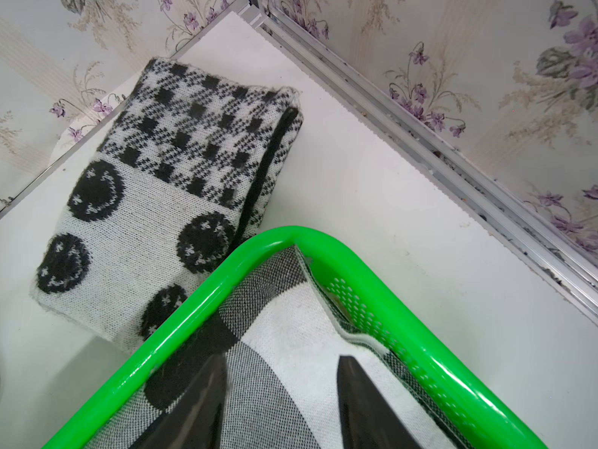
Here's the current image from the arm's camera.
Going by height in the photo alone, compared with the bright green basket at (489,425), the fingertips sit higher.
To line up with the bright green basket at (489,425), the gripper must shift right.
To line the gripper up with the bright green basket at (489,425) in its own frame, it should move 5in to the right and 3in down.
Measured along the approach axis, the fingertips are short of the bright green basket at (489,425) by 1in.
